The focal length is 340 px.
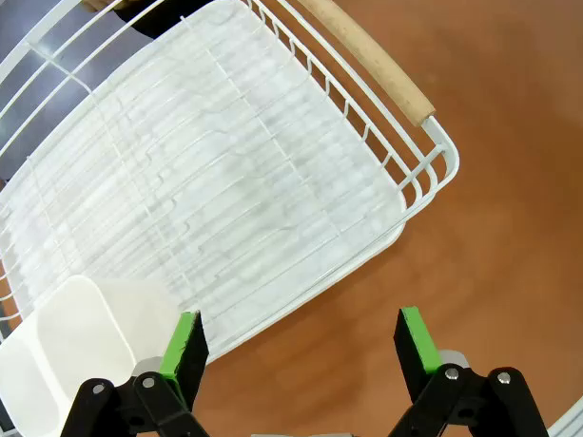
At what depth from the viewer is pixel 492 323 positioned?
10.17 inches

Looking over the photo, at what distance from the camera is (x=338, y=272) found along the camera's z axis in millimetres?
280

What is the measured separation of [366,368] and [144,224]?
0.243 metres

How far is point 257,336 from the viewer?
284 millimetres

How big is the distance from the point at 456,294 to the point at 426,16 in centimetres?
28.0

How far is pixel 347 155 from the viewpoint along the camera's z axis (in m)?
0.292

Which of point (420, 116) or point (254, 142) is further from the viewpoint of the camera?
point (254, 142)

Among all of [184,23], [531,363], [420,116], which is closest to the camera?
[420,116]

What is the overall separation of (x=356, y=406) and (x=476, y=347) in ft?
0.388

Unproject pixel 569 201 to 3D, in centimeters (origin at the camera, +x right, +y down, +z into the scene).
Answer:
(27.1, -1.7, 25.8)

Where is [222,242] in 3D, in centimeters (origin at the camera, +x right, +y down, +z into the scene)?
(-6.1, 2.1, 29.9)

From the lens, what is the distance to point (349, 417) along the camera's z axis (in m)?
0.266

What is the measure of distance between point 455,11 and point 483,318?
315 millimetres

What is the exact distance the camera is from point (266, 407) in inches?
10.88

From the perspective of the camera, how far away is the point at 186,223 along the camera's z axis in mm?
307

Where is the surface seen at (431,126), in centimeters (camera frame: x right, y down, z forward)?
(6.9, -4.5, 15.7)

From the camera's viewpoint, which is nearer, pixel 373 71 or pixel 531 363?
pixel 373 71

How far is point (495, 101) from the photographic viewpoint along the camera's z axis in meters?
0.281

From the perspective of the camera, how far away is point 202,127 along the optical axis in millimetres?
316

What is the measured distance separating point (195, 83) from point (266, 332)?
251 mm

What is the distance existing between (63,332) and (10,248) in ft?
0.955

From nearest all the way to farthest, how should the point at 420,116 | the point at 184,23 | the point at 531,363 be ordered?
the point at 420,116, the point at 531,363, the point at 184,23

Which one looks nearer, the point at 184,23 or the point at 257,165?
the point at 257,165
